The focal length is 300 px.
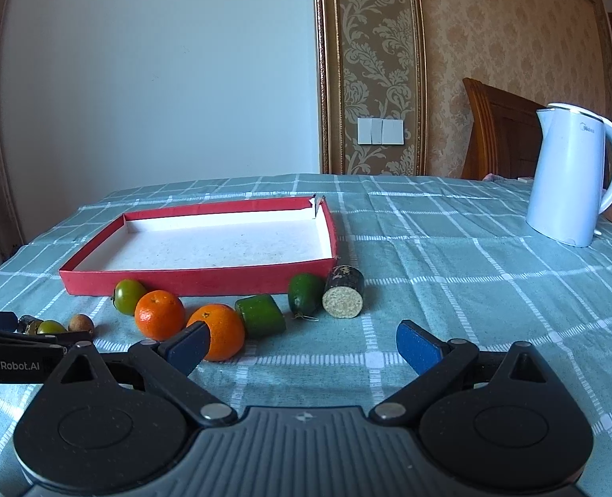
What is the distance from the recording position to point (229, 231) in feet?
1.359

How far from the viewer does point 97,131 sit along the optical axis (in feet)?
2.557

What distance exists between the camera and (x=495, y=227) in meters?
0.418

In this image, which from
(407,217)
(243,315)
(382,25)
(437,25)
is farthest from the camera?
(437,25)

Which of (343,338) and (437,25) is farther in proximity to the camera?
(437,25)

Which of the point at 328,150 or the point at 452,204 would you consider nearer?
the point at 452,204

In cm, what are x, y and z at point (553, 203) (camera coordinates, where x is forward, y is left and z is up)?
(36.5, -41.5, 7.7)

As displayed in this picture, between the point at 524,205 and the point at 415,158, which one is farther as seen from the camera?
the point at 415,158

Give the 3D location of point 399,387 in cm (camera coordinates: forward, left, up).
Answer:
(17.8, -6.3, -9.4)

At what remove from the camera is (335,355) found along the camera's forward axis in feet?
0.668

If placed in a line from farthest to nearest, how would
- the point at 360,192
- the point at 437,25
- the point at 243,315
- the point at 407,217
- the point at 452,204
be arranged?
the point at 437,25 → the point at 360,192 → the point at 452,204 → the point at 407,217 → the point at 243,315

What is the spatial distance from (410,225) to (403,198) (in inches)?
5.68

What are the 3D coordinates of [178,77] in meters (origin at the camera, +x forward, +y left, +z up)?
(0.784, 0.413, 0.555)

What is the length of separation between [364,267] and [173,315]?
20.3 centimetres

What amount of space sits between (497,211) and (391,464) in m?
0.581

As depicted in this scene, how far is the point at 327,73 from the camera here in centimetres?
80.6

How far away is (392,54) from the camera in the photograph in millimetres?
829

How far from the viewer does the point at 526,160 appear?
3.470 feet

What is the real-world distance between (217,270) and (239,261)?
7.9cm

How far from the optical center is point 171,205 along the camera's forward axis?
1.846 ft

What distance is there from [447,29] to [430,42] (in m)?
0.137

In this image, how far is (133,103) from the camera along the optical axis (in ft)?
2.560

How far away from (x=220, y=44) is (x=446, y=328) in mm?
987
